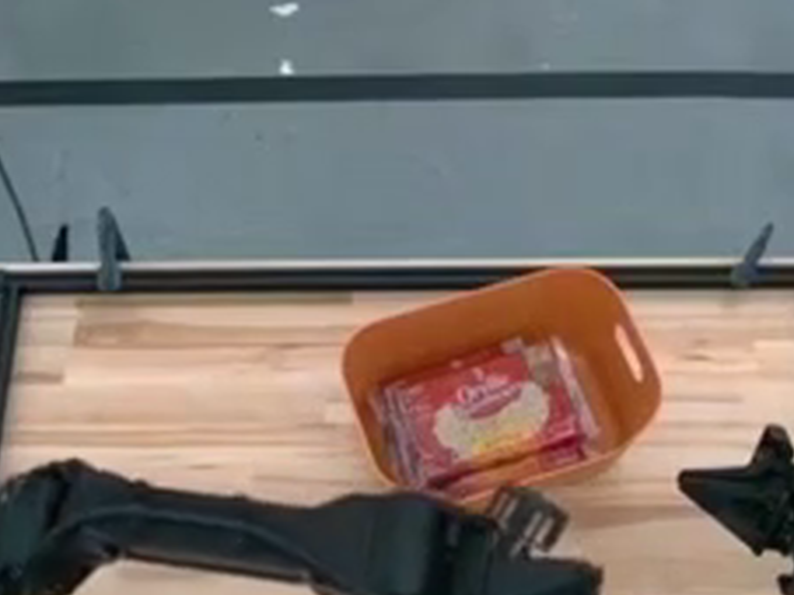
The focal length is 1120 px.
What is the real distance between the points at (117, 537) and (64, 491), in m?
0.095
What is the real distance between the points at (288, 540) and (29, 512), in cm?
18.5
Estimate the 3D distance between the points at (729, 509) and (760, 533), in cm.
2.9
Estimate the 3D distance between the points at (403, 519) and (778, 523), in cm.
33.2
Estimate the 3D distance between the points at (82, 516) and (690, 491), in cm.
45.7
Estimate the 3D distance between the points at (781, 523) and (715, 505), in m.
0.051
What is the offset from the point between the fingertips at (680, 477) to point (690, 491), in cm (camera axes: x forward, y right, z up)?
-0.8, 0.6, -1.1
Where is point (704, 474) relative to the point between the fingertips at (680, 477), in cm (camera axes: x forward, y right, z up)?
0.3, 2.0, 0.3
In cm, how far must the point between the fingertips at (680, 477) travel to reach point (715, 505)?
3.4
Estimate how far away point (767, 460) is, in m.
0.871
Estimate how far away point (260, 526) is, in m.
0.662
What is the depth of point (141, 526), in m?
0.662
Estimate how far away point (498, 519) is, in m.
0.807
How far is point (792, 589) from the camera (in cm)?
79.5
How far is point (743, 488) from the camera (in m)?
0.848
